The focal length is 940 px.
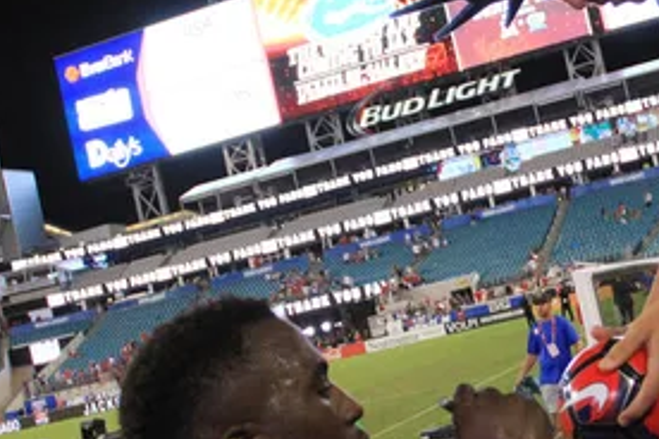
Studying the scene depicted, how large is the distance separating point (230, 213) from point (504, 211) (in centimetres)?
1659

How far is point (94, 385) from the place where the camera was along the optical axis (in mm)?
47316

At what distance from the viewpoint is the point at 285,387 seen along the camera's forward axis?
1740 mm

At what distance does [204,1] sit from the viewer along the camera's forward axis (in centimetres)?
5186

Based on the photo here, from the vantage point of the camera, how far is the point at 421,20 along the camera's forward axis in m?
44.3

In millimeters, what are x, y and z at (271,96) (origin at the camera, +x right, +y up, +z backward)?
(-2718, 5912, -46924)

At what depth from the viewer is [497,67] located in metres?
45.7

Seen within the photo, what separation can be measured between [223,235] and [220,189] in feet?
20.0

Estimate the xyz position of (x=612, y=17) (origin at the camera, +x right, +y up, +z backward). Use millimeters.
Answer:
(12483, 8936, -40893)

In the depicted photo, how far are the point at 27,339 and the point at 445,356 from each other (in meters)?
38.6

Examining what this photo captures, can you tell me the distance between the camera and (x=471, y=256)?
47.7 meters

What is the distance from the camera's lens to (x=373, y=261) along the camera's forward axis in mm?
51952

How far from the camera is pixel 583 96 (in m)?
47.9

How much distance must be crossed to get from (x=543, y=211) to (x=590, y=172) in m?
3.56

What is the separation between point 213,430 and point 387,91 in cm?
4462

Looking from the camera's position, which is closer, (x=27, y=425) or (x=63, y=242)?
(x=27, y=425)

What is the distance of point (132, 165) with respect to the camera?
50616 mm

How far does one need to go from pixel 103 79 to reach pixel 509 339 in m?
31.4

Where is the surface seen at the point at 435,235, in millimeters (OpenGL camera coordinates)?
(5889, -851, -51676)

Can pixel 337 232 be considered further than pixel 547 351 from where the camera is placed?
Yes

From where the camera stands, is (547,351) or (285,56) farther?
(285,56)

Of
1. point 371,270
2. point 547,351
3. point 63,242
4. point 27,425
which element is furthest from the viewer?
point 63,242

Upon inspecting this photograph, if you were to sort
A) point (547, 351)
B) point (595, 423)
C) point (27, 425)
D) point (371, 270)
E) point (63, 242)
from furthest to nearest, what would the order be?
point (63, 242) → point (371, 270) → point (27, 425) → point (547, 351) → point (595, 423)
